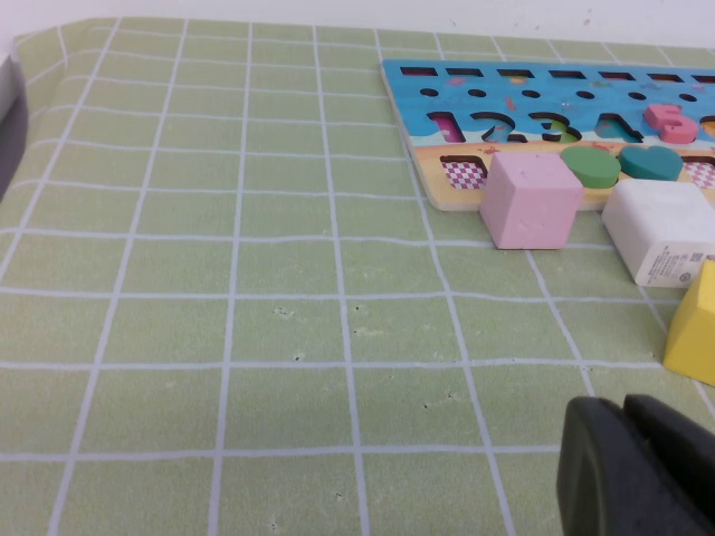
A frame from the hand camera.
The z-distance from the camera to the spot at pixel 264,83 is 51.1 centimeters.
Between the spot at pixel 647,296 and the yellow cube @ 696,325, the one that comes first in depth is the yellow cube @ 696,325.
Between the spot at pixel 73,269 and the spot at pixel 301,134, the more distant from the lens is the spot at pixel 301,134.
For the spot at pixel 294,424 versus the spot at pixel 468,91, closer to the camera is the spot at pixel 294,424.
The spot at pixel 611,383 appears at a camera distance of 30.2 centimeters.
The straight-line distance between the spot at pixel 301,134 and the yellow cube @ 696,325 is 27.0 centimeters.
